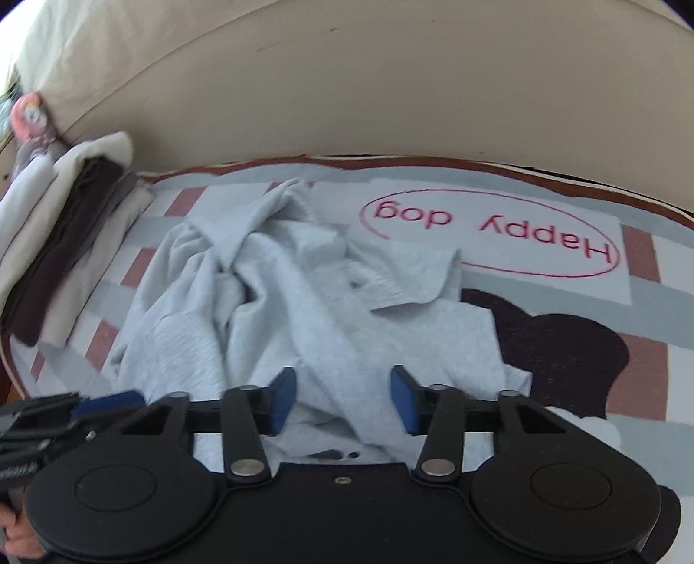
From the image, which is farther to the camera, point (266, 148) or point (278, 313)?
point (266, 148)

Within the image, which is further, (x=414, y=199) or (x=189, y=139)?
(x=189, y=139)

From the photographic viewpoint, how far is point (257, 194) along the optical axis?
1.301 ft

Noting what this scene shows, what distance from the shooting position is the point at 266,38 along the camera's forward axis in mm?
258

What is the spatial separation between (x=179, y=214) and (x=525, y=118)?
48.9cm

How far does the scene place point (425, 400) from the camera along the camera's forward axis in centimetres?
9.3

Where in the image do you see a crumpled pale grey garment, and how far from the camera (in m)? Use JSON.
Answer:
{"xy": [299, 304], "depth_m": 0.212}

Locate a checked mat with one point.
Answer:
(651,304)

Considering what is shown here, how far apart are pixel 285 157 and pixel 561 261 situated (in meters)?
0.37

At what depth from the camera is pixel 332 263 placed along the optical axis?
26.0 centimetres

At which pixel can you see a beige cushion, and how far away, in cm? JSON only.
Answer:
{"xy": [391, 87], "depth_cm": 27.7}

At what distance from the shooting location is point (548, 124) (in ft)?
0.77

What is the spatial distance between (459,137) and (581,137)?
5.47 inches

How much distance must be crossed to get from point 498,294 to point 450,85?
0.680 feet

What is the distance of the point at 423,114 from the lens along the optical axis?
0.29 m

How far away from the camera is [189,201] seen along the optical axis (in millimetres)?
455

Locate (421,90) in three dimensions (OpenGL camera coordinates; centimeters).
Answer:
(8.3, 20.5, -26.8)

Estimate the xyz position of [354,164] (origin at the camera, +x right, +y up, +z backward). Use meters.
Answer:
(0.019, 0.158, -0.370)

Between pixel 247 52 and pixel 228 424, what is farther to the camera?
pixel 247 52

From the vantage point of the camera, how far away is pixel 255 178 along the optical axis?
416 millimetres
